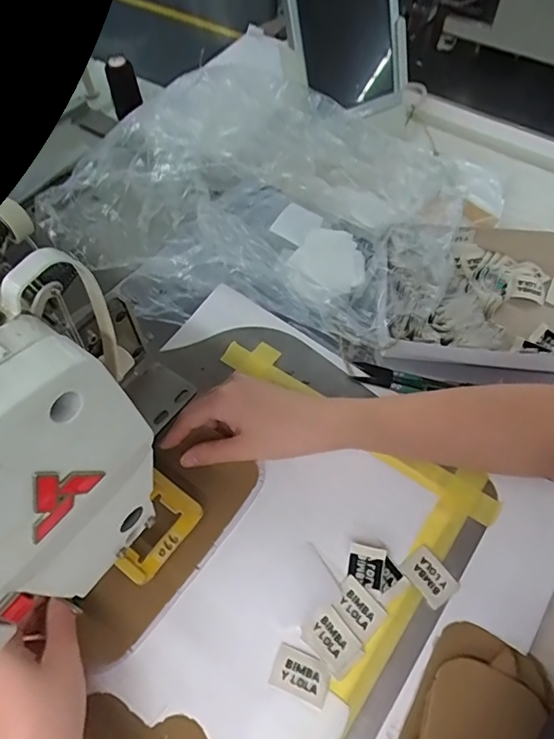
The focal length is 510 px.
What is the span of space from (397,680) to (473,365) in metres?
0.275

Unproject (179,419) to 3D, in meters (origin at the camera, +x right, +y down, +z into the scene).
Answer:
(-0.078, 0.040, 0.409)

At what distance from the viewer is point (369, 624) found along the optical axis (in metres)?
0.367

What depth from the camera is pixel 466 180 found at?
2.001 feet

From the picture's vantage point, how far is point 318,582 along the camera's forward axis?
38.2 cm

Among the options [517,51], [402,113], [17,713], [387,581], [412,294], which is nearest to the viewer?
[17,713]

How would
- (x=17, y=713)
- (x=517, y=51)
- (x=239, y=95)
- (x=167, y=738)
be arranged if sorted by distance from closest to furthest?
(x=17, y=713) < (x=167, y=738) < (x=239, y=95) < (x=517, y=51)

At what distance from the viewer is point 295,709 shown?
341 millimetres

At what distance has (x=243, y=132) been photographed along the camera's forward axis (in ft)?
1.804

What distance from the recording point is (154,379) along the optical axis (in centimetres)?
44.6

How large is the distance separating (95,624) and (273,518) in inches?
5.89

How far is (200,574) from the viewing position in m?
0.385

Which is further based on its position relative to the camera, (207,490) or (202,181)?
(202,181)

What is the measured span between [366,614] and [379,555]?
0.042m

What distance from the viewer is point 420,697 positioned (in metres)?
0.342

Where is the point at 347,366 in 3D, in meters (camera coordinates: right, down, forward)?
(0.068, -0.003, 0.486)

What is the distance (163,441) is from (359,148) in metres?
0.407

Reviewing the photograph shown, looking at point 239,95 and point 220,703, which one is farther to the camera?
point 239,95

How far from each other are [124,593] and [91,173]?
38.2 cm

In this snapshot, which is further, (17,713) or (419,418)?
(419,418)

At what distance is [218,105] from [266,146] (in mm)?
65

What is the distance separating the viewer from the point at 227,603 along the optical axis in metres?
0.374

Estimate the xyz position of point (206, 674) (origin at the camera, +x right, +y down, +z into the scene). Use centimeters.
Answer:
(-4.9, 21.0, 35.0)
